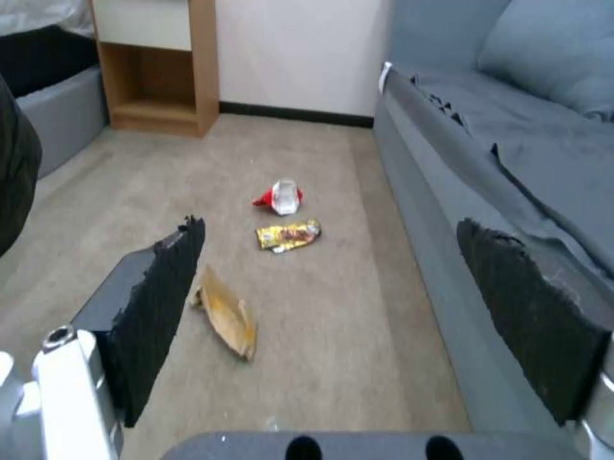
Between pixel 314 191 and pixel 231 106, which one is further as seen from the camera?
pixel 231 106

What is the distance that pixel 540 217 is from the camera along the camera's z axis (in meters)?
0.405

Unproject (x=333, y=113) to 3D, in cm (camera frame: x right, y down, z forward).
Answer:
(13.7, -47.0, 166.8)

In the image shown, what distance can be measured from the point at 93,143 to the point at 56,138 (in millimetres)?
185

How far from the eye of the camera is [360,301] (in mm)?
752

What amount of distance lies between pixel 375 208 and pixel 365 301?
1.255 feet

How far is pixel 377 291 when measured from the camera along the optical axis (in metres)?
0.784

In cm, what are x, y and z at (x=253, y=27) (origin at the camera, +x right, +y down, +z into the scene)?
(-26.6, -74.5, 152.1)

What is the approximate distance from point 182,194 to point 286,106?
807mm

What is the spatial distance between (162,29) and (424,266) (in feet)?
3.855

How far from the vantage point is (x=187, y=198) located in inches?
39.72

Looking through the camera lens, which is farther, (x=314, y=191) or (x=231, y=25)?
(x=231, y=25)

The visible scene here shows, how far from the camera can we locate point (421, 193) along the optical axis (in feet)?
2.682

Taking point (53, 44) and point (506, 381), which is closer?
point (506, 381)

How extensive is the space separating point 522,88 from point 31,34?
5.353 feet

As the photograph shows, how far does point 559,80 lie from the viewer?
906mm

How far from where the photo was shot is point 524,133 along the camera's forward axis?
2.121ft

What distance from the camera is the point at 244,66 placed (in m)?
1.584

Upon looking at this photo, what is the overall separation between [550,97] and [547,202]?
0.708 m

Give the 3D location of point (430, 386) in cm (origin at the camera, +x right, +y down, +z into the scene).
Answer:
(23.9, 22.9, 60.4)

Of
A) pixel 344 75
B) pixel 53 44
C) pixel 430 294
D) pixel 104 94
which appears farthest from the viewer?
pixel 344 75

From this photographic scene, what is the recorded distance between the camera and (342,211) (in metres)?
1.041

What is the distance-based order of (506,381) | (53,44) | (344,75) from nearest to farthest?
(506,381), (53,44), (344,75)
